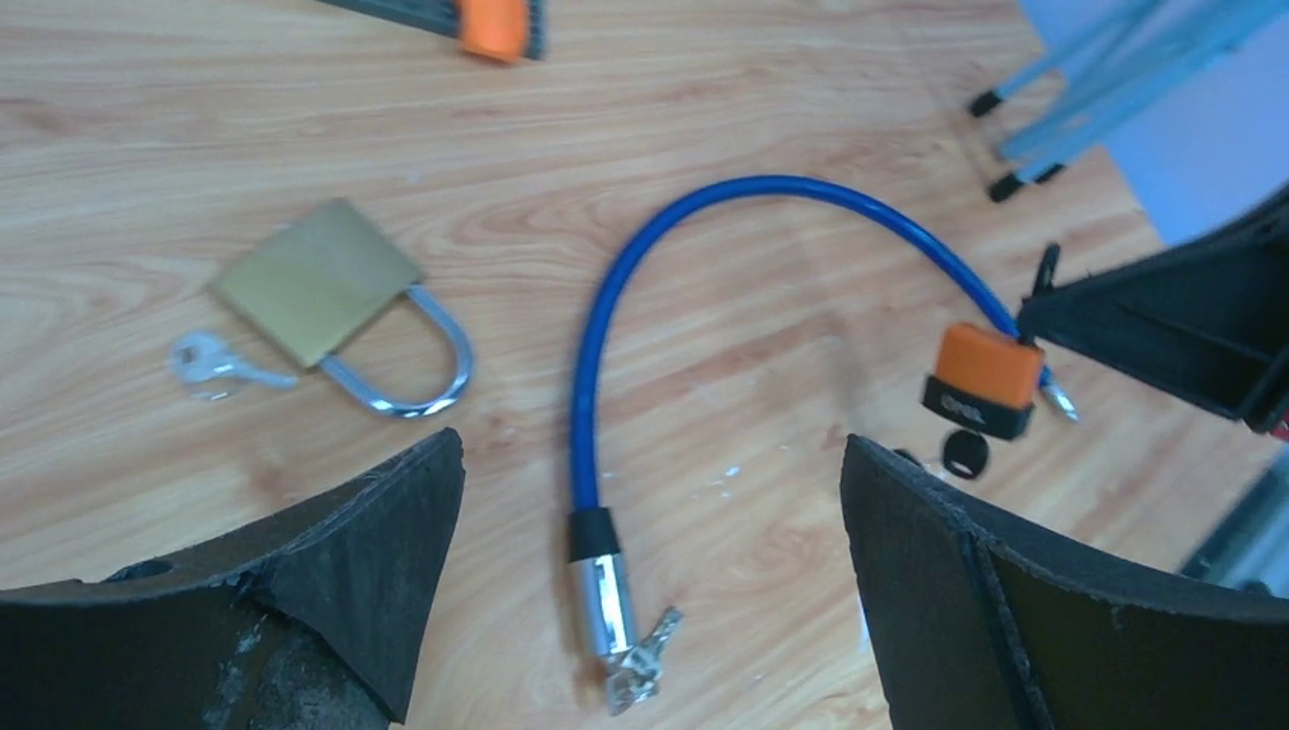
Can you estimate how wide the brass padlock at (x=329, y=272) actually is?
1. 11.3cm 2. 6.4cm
2. 6.4cm
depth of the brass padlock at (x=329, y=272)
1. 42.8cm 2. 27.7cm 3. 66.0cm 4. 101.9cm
2. 27.7cm
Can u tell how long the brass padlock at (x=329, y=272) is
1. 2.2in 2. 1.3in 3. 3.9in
3. 3.9in
